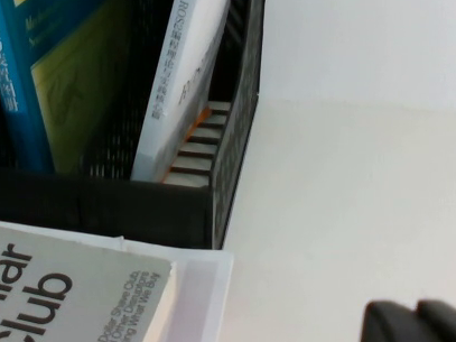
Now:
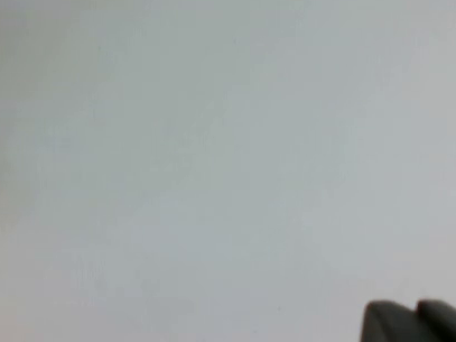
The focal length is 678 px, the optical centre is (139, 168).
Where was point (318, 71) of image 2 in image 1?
out of view
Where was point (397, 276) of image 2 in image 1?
out of view
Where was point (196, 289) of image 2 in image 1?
out of view
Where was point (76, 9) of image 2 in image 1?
[352, 131]
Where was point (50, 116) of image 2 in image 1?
[318, 235]
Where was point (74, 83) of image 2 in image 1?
[343, 207]
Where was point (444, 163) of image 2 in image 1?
out of view
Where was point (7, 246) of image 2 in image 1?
out of view
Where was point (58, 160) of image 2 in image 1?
[321, 281]
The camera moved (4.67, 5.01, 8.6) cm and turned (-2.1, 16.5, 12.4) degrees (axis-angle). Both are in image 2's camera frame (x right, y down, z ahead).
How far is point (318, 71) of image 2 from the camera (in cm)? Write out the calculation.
In image 1: out of view, so can't triangulate
Depth by eye ≈ 46.5 cm
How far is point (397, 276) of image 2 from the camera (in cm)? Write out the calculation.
In image 1: out of view, so can't triangulate
Depth by eye ≈ 33.0 cm
